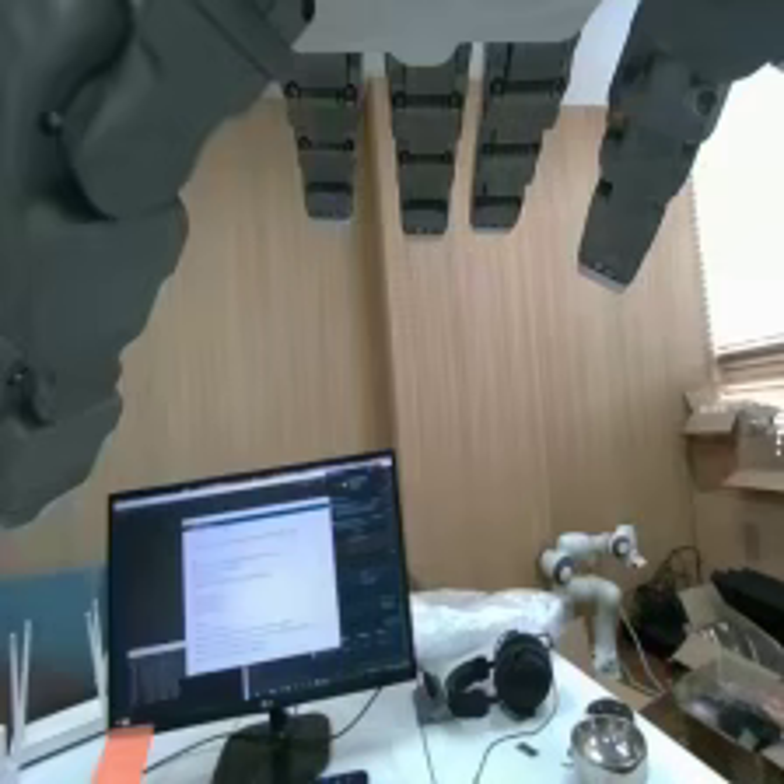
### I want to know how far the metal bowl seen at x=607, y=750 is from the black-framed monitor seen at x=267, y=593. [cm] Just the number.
59.4

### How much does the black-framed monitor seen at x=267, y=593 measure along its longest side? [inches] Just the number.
20.8

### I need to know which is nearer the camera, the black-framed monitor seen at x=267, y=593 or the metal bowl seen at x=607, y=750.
metal bowl

